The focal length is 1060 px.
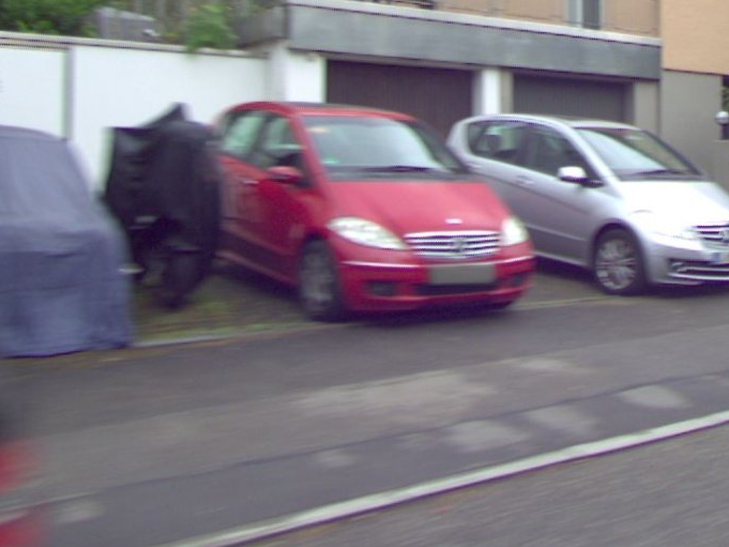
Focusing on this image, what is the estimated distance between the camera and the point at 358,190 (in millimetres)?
8048

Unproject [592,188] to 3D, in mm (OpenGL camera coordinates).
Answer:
(2152, 747, -9885)

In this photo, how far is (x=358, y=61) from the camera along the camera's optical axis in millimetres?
13811

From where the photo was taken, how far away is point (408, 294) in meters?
7.77

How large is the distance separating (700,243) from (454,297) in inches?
108

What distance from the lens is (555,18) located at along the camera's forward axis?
721 inches

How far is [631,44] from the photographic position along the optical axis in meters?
15.8

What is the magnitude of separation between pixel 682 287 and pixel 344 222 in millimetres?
3817

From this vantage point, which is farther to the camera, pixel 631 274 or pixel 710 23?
pixel 710 23

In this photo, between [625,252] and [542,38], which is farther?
[542,38]

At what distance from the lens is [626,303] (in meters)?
8.89

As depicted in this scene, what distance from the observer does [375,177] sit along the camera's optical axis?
819cm

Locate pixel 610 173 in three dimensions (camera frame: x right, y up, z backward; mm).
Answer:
(2310, 881, -9774)

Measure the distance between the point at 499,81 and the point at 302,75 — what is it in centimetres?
305

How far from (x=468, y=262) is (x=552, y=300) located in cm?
150

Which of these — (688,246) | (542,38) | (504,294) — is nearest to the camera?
(504,294)

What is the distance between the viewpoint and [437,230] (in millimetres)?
7853

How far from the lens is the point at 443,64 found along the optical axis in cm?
1448

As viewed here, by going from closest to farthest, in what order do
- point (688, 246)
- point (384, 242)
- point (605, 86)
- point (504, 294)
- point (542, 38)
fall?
point (384, 242) → point (504, 294) → point (688, 246) → point (542, 38) → point (605, 86)

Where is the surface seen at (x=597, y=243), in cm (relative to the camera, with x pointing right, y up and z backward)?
(220, 25, -989)

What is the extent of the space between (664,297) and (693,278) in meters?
0.35

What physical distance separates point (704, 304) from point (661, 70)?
8.24 metres

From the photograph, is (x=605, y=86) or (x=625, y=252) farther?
(x=605, y=86)
